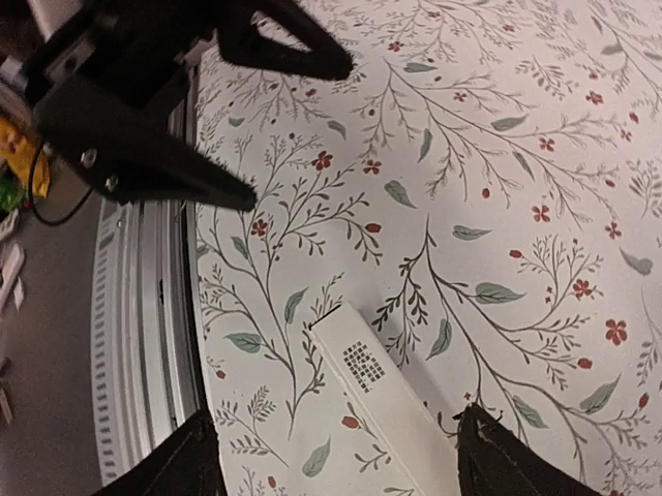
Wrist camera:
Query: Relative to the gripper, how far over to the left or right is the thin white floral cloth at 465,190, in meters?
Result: Right: 0.094 meters
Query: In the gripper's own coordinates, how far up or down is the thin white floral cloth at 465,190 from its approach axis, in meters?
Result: Up: 0.022 meters
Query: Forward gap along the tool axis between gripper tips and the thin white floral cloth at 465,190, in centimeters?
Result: 16.8 centimeters
